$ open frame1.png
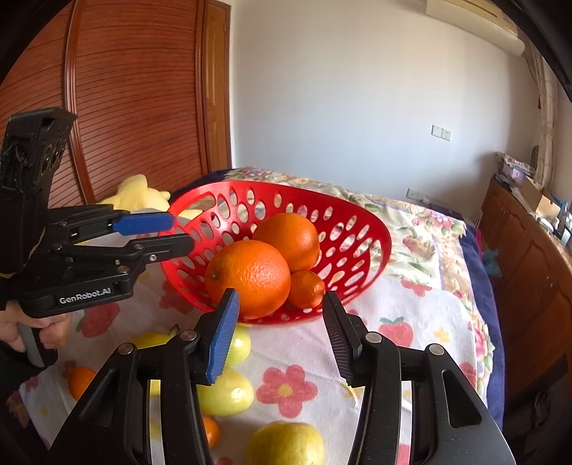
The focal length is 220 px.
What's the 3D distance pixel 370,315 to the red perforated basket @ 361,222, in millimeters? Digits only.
115
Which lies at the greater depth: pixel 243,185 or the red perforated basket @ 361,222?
pixel 243,185
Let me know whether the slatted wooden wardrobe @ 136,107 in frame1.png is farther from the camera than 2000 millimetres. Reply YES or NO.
NO
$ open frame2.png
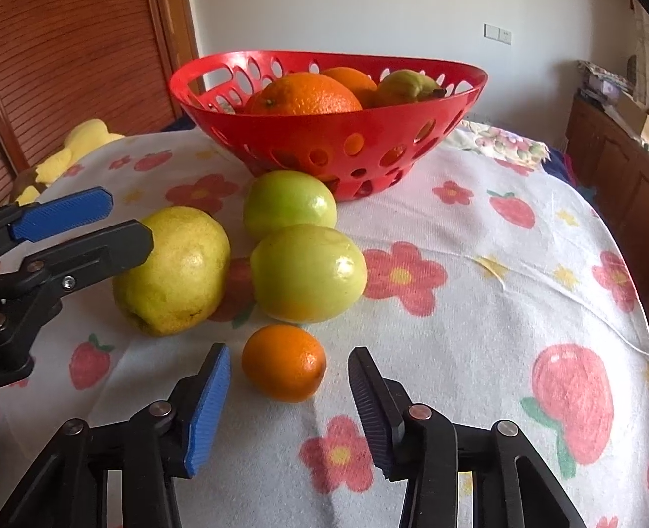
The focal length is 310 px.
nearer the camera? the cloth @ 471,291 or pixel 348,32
cloth @ 471,291
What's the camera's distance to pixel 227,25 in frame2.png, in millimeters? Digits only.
1490
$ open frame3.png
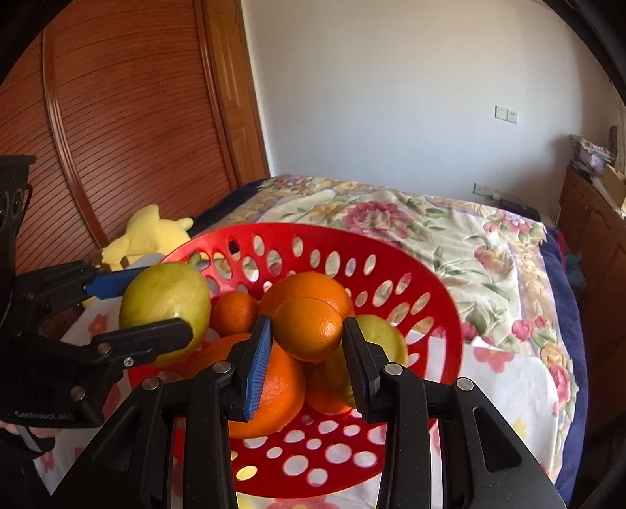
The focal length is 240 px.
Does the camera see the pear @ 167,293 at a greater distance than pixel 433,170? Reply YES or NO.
NO
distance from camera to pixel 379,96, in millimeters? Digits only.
1388
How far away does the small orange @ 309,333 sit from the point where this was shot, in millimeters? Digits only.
103
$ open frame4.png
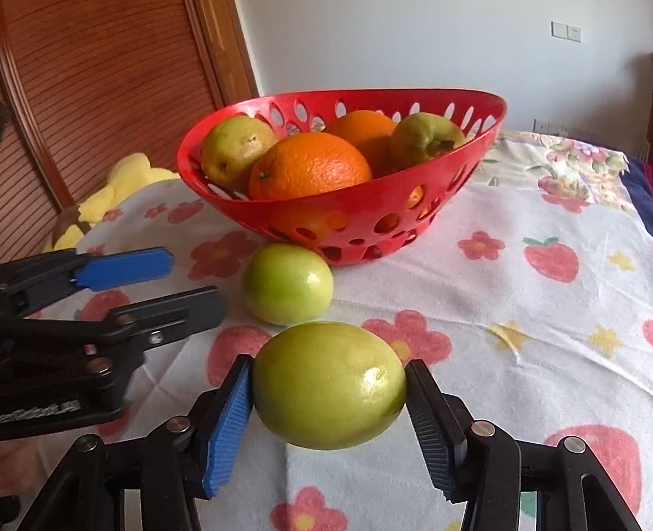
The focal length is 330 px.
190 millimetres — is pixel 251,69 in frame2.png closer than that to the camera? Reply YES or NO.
NO
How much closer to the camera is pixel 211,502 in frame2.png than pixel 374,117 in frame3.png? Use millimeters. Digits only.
1417
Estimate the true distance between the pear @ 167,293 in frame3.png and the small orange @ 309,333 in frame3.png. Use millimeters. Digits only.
78
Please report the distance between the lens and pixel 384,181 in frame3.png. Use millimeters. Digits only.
1803
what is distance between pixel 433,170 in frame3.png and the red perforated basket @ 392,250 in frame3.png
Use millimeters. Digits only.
1695
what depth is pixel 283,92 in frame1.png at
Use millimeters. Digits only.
1634
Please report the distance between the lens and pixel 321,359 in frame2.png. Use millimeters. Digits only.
119
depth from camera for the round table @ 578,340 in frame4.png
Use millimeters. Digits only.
152
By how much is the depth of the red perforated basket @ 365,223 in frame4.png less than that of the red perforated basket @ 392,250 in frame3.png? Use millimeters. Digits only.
33
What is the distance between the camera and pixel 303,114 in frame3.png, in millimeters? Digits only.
1715
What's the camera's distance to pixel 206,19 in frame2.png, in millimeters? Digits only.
1459
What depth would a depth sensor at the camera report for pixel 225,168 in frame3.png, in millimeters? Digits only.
1058
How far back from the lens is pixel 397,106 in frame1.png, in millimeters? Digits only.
1321
